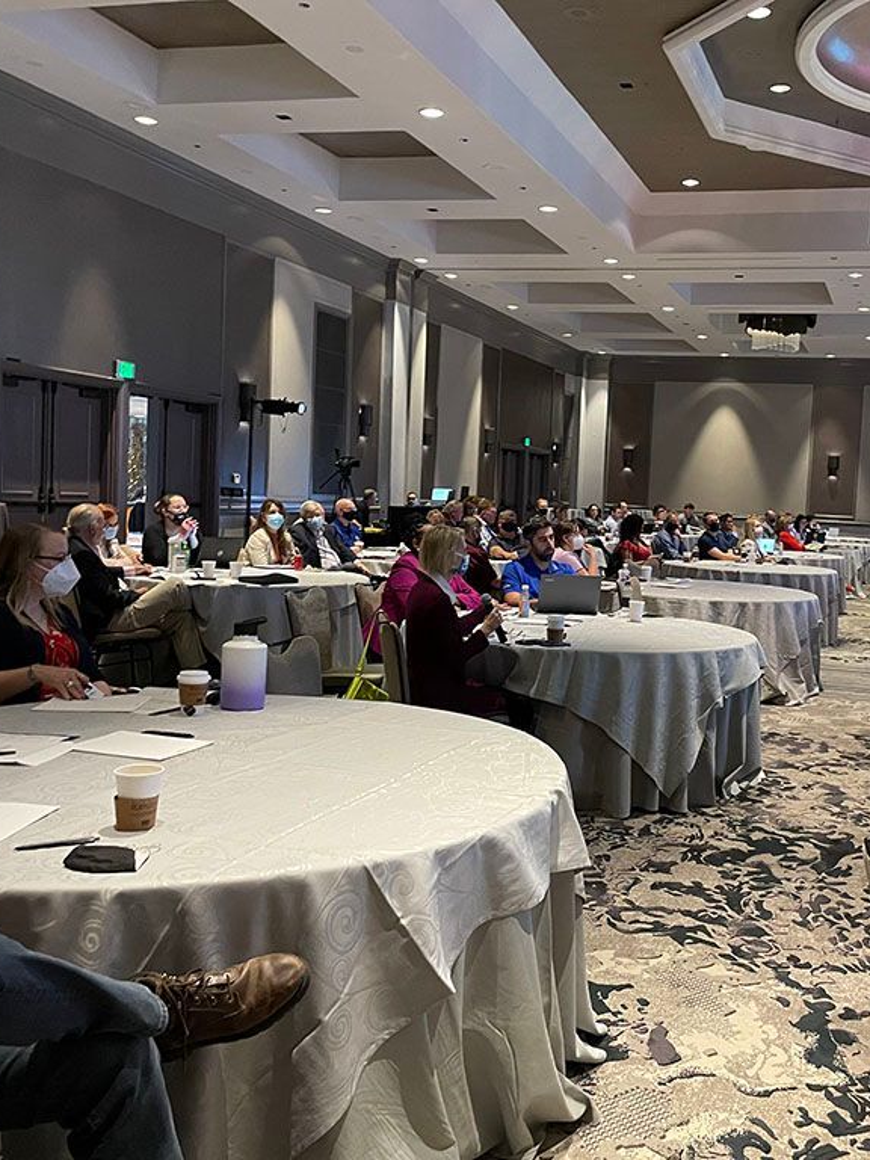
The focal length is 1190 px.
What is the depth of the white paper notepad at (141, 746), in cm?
299.8
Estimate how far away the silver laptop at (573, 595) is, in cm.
646.1
